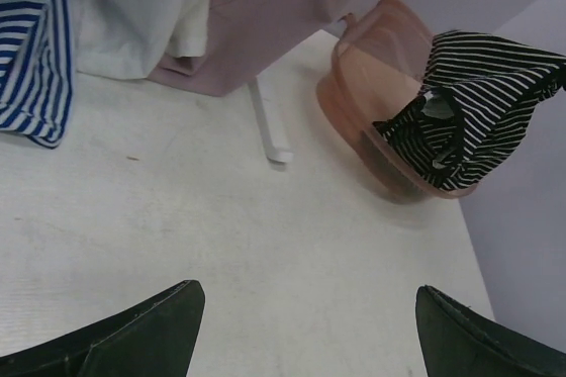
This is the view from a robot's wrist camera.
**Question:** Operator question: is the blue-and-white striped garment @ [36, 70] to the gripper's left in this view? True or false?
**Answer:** True

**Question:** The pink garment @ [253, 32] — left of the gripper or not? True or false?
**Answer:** True

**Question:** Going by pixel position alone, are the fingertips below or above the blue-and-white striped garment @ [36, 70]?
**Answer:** Below

